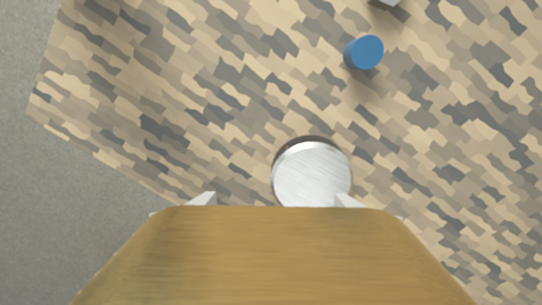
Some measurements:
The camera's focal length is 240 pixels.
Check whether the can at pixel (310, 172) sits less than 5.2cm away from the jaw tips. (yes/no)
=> No
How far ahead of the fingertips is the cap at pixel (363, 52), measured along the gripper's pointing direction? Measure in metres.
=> 0.089m
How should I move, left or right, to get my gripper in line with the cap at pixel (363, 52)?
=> Right
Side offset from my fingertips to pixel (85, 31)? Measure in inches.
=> 7.4in to the left
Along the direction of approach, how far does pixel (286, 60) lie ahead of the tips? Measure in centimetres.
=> 12.1cm
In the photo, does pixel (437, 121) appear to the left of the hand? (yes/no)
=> No
